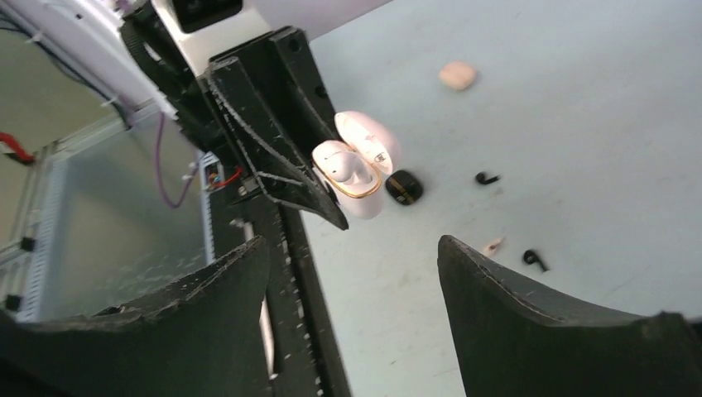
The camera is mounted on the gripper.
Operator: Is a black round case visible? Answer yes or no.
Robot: Yes
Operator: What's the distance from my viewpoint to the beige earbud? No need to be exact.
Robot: 17 inches
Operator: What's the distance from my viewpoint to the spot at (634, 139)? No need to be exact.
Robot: 18 inches
